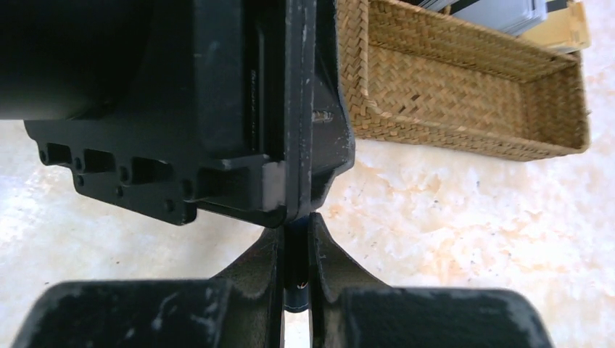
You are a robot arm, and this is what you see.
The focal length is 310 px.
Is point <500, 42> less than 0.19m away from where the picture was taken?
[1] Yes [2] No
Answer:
2
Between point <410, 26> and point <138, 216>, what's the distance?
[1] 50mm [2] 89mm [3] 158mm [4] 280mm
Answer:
4
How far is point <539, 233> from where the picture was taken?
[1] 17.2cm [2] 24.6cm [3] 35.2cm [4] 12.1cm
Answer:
3
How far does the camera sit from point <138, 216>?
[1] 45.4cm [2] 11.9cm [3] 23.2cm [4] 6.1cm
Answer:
3
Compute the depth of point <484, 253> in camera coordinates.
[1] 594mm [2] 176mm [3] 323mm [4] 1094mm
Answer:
3
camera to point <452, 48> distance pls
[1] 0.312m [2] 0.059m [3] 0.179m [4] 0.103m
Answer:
1
